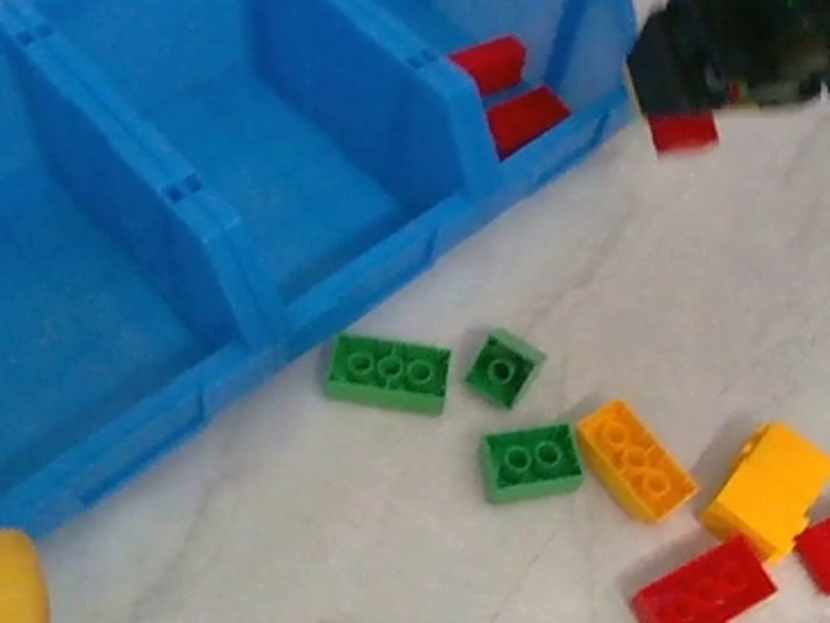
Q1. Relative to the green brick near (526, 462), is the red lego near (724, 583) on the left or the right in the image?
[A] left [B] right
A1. B

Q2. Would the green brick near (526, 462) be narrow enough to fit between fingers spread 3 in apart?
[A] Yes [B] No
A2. A

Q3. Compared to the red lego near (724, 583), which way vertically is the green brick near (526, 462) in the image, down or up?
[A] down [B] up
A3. B

